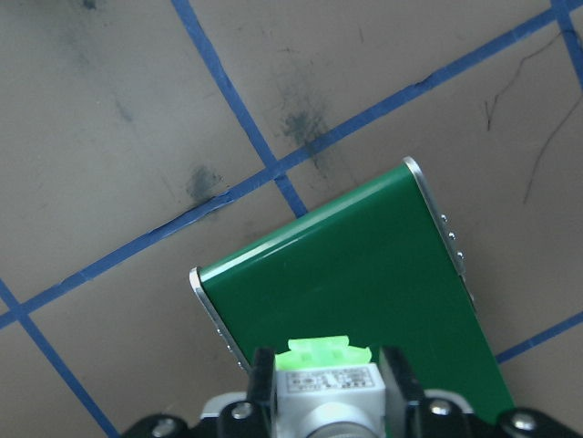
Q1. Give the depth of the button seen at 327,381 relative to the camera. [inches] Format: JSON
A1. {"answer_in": 5.3}

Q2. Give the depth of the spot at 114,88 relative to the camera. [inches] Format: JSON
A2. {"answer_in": 11.9}

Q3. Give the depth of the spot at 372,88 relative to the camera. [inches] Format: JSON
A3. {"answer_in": 12.3}

